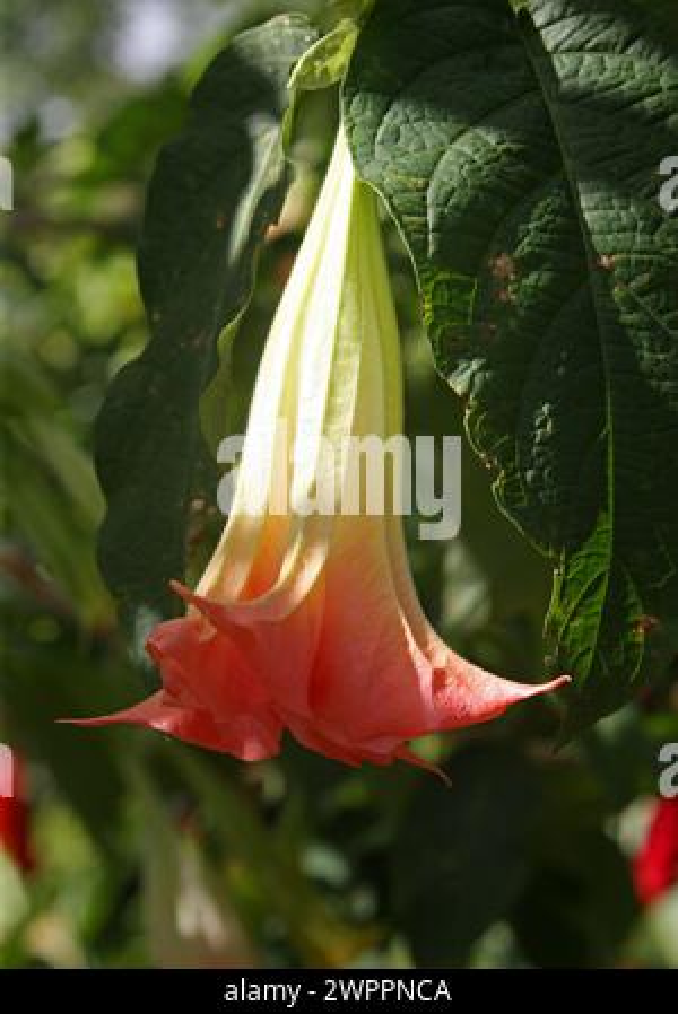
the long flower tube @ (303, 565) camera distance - 927 mm
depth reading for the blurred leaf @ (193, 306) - 1021 mm
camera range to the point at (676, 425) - 900 mm
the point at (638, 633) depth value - 900 mm
